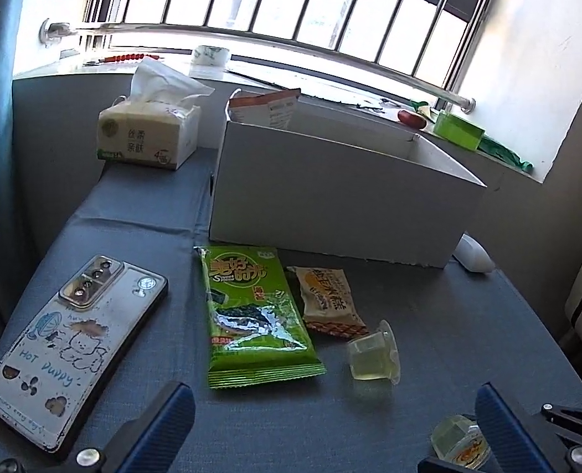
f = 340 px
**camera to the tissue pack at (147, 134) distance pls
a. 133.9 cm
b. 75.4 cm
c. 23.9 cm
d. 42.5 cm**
d

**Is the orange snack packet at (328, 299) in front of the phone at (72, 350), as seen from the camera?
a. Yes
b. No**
b

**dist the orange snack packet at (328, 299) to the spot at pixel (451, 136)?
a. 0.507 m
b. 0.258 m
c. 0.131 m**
a

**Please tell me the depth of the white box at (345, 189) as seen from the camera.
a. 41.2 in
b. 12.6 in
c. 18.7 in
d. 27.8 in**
b

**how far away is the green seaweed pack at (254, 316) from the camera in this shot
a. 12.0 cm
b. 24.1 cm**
b

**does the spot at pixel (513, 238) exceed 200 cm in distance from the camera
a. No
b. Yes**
a

